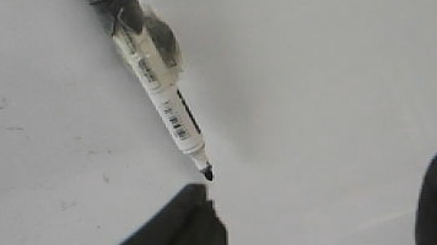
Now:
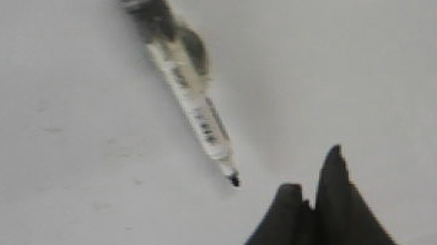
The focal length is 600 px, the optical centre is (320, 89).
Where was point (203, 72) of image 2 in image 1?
[172, 64]
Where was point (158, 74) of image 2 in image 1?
[127, 67]
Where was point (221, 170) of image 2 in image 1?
[194, 165]
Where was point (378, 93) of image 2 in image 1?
[360, 82]
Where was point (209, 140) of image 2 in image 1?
[179, 134]
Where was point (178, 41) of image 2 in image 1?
[145, 32]
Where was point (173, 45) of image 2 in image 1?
[140, 37]
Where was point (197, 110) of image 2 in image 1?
[166, 104]
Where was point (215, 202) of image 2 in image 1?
hidden
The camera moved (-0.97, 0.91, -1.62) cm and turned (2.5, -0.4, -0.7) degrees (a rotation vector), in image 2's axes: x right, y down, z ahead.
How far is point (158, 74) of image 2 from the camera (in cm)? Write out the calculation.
Match in image 1: (127, 67)
Lens distortion: small
Without the rotation = (127, 67) rotated by (-2.5, 0.4, 0.7) degrees = (132, 91)
Shift in x = 132 - 158 = -26 px
Pixels from centre = 132 - 320 = -188 px
Depth = (focal length × move right - pixels from centre × move ahead) / shift = (600 × (-0.97) - (-188) × (-1.62)) / (-26) = (-582 - 304.56) / (-26) = -886.56 / (-26) = 34.1 cm
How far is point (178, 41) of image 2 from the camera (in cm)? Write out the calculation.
Match in image 1: (145, 32)
Lens distortion: small
Without the rotation = (145, 32) rotated by (-2.5, 0.4, 0.7) degrees = (151, 56)
Shift in x = 151 - 178 = -27 px
Pixels from centre = 151 - 320 = -169 px
Depth = (focal length × move right - pixels from centre × move ahead) / shift = (600 × (-0.97) - (-169) × (-1.62)) / (-27) = (-582 - 273.78) / (-27) = -855.78 / (-27) = 31.7 cm
